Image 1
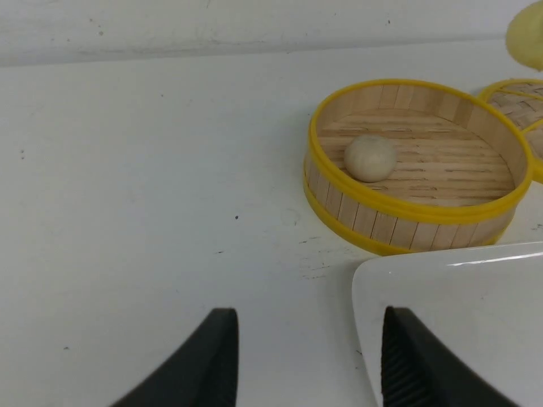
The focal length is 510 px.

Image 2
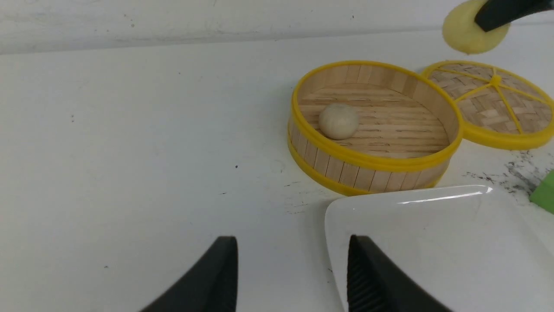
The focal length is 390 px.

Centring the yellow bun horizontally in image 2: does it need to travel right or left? Left
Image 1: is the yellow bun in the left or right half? Right
